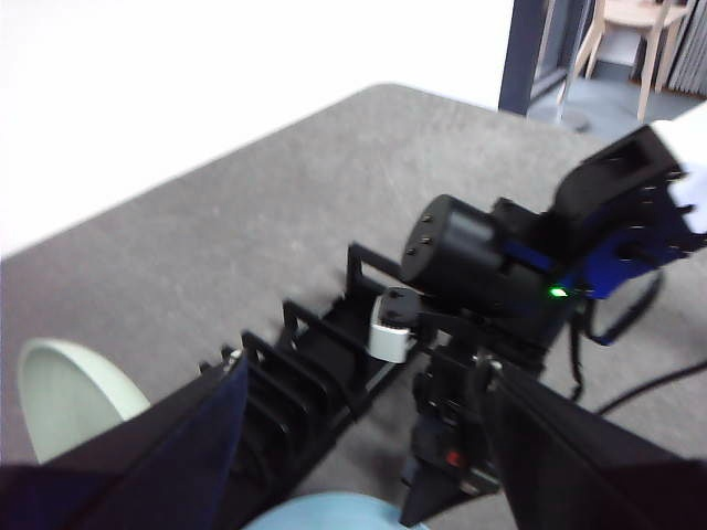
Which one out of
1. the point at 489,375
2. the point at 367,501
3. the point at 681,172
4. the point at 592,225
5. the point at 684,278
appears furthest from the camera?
the point at 684,278

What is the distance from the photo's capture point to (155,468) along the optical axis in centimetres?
8.4

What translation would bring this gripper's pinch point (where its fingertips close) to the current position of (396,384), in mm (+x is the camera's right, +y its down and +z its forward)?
(33, 91, 382)

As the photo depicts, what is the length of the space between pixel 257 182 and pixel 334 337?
16.46 inches

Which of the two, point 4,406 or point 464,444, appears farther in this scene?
point 4,406

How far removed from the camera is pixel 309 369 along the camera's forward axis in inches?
17.42

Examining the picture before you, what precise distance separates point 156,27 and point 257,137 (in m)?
0.26

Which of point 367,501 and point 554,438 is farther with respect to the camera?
point 367,501

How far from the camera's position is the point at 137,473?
0.08 m

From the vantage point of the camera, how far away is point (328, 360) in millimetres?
478

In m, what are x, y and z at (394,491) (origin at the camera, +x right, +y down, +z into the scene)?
(0.028, 0.192, 0.426)

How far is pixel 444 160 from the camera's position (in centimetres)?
84.3

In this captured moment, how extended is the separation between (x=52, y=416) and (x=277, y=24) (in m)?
0.72

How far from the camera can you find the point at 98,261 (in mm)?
664

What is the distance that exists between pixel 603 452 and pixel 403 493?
381 millimetres

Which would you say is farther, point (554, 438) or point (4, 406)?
point (4, 406)

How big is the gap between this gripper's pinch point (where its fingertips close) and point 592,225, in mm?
198

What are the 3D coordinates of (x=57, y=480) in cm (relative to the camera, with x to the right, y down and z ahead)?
(-3.8, 2.7, 6.2)

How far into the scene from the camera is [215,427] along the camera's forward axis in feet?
0.35

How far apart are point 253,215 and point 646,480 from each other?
2.303ft

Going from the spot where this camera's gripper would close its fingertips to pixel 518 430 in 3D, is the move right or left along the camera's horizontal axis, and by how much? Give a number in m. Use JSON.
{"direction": "right", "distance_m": 0.031}

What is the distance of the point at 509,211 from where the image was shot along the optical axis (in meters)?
0.31

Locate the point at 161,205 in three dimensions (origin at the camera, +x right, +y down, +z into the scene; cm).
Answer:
(-30.3, -9.1, 76.2)

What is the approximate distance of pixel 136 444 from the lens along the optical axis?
0.09 metres

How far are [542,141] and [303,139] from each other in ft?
1.40

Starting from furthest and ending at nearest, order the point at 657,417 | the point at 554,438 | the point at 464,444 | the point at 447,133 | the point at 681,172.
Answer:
the point at 447,133
the point at 657,417
the point at 464,444
the point at 681,172
the point at 554,438

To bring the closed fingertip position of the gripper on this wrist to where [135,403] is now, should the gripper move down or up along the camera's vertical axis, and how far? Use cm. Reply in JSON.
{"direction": "down", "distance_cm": 4.8}
